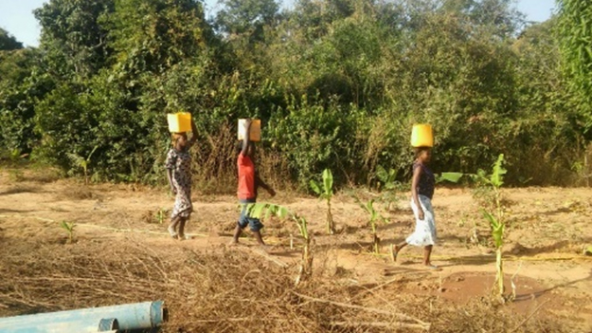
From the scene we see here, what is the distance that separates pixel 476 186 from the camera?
11969 millimetres

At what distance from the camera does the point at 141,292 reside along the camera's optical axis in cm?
510

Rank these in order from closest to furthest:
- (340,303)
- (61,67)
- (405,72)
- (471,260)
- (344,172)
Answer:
(340,303)
(471,260)
(344,172)
(405,72)
(61,67)

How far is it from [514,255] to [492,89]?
8.48 meters

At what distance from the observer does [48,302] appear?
16.6ft

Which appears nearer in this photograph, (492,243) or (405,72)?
(492,243)

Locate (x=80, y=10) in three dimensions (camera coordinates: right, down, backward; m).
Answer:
(-7.24, -5.21, -18.72)

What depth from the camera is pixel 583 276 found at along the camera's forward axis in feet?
20.4

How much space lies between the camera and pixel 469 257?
7129 mm

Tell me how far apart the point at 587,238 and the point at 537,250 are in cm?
119

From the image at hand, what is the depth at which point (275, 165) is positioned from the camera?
12.1m

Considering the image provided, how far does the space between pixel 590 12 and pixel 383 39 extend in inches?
279

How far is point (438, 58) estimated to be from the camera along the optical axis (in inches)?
593

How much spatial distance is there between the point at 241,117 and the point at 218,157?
1269 millimetres

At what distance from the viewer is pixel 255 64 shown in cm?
1477

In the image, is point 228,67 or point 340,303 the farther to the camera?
point 228,67

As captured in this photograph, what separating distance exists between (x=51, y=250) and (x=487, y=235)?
596 centimetres

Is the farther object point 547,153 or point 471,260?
point 547,153

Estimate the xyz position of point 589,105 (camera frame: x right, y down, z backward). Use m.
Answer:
(6.73, -1.39, -12.80)

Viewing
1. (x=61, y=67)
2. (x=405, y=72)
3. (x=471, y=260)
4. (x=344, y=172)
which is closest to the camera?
(x=471, y=260)

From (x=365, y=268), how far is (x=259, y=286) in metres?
2.45

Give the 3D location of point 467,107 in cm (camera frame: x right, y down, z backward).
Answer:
(417, -143, -1357)

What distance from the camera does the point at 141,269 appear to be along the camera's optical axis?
18.4 ft
